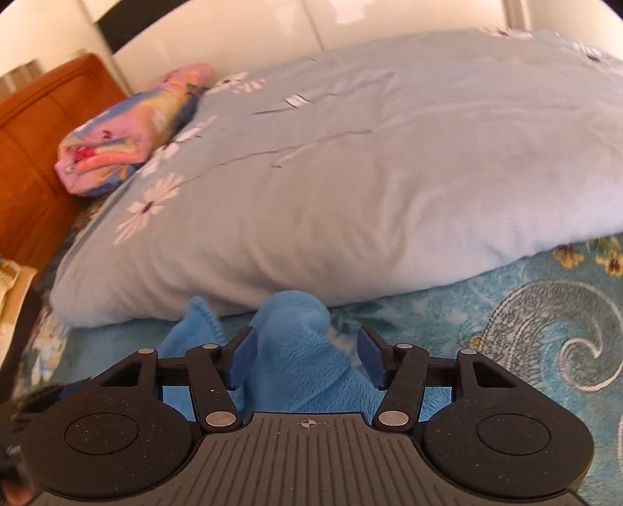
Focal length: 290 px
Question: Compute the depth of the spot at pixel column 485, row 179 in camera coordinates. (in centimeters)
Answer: 19.5 centimeters.

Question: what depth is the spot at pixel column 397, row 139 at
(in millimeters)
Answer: 279 millimeters.

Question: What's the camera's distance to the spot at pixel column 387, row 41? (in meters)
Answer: 0.746 meters.

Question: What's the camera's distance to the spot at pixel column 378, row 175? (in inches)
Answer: 9.7 inches.

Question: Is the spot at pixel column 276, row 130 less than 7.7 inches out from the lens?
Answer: No.

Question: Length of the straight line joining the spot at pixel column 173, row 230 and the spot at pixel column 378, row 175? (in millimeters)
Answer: 223 millimeters.

